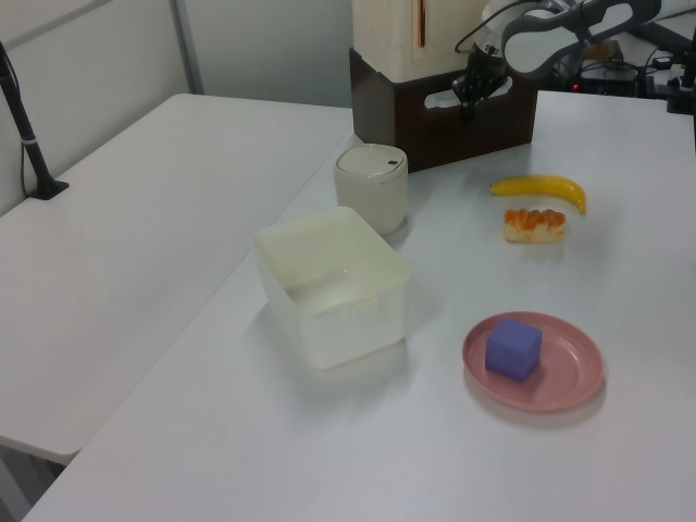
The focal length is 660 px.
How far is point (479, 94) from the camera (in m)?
1.351
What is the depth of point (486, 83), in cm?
132.1
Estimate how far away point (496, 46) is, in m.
1.204
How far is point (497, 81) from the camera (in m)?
1.345
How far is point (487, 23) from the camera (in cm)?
118.5
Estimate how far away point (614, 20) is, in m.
0.972
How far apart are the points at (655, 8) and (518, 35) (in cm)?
20.5
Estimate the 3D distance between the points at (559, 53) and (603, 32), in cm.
7.5
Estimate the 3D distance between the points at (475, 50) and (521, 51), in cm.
19.6
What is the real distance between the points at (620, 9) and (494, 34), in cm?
26.6
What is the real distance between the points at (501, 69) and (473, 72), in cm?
5.4
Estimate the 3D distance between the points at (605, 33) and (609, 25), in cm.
1.4
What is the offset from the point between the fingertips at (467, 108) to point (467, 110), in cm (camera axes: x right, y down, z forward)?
-0.2, 0.7, -1.1
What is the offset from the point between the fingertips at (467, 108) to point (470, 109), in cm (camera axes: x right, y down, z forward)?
0.5, 0.5, -1.3
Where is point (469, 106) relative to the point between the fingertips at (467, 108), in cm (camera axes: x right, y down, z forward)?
0.0, 0.1, -2.3
